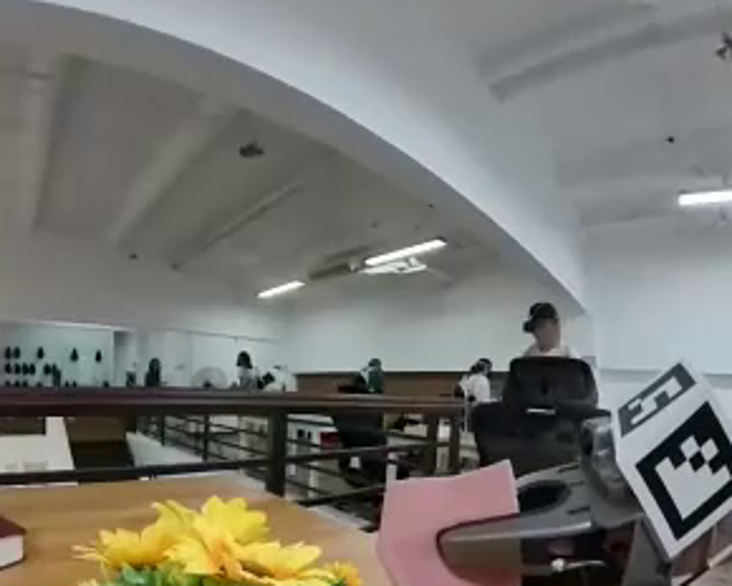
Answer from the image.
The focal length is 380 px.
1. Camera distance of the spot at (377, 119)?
1.88 m
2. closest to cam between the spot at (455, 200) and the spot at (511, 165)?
the spot at (455, 200)
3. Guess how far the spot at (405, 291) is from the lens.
5.99 m
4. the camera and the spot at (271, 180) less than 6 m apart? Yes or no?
yes
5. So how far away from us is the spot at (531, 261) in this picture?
3.45 m
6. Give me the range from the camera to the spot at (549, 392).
1.36 m
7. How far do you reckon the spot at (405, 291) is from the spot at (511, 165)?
2.83 m
